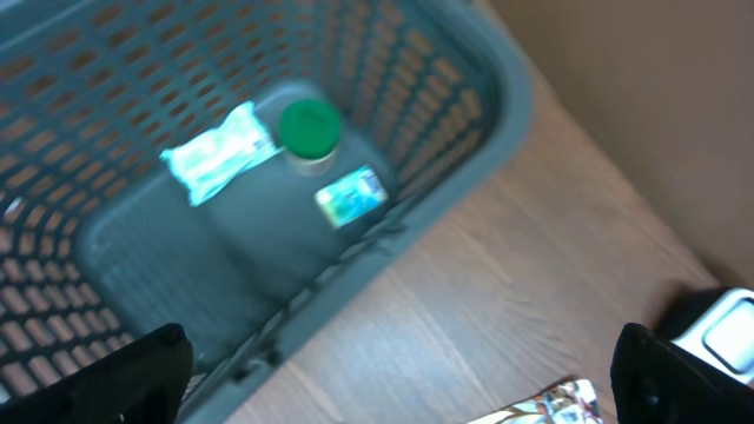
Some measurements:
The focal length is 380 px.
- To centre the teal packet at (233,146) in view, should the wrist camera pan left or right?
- left
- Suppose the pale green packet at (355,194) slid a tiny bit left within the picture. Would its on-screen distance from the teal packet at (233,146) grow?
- no
